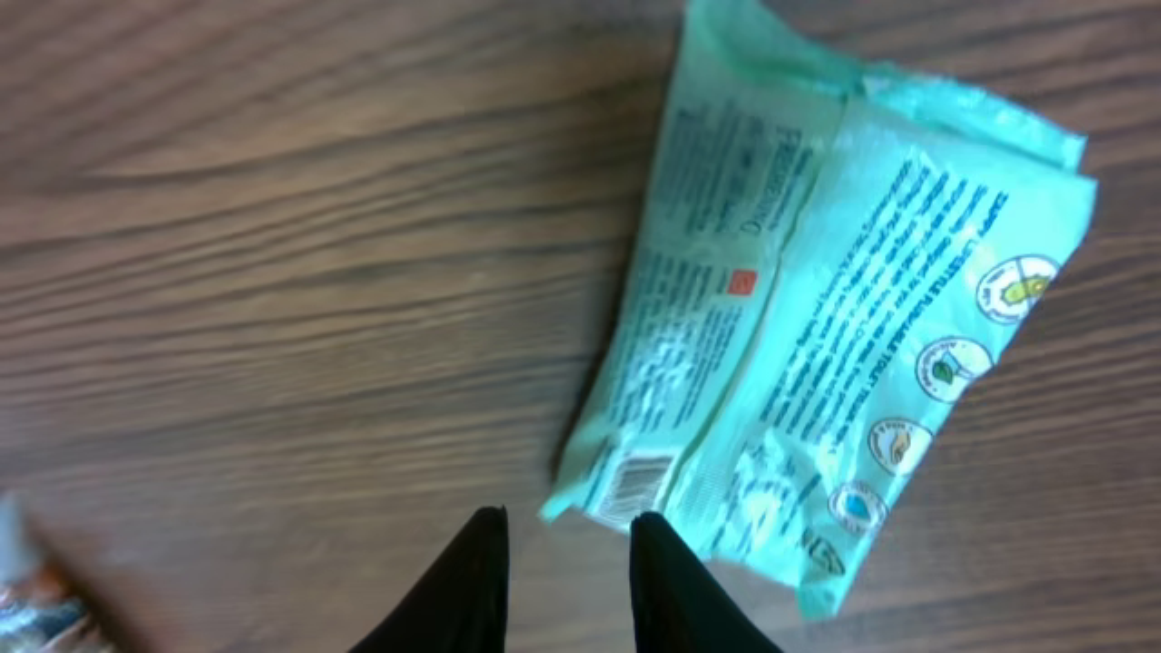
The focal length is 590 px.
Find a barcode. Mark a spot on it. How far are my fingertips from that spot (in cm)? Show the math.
Where the fingertips would meet: pixel (574, 540), depth ~ 9.5 cm
Barcode: pixel (630, 497), depth ~ 15.6 cm
Ahead = object depth - fingertip depth = 15.6 - 9.5 = 6.1 cm
Right of the fingertips ~ 1.5 cm
Down from the fingertips ~ 1.1 cm
Straight-line distance = sqrt(ahead**2 + right**2 + down**2) = sqrt(6.1**2 + 1.5**2 + 1.1**2) = 6.4 cm
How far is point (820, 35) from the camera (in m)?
0.116
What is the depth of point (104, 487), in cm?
19.3
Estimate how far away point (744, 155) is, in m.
0.115
